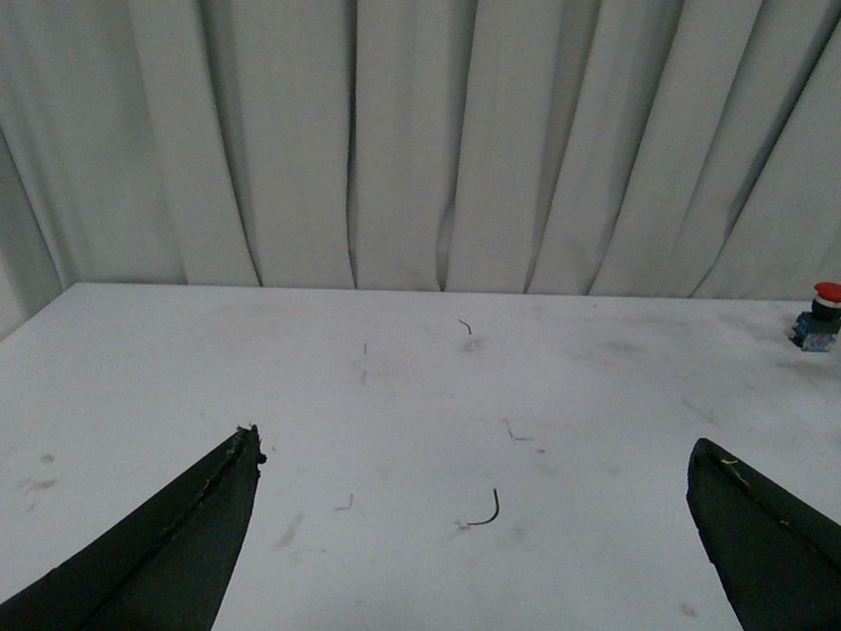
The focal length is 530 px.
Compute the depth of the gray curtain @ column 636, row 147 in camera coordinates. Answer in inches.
Roughly 23.1in
